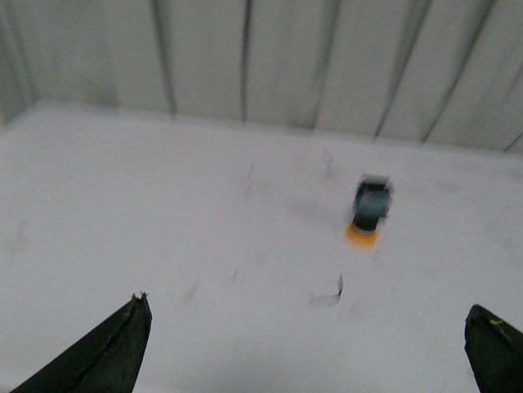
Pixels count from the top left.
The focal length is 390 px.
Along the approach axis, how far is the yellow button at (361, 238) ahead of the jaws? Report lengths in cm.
about 30.8 cm

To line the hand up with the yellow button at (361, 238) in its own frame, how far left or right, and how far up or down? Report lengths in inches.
right: 4.1 in, down: 7.1 in

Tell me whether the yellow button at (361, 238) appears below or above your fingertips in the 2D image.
above

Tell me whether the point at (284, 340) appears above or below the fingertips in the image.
below

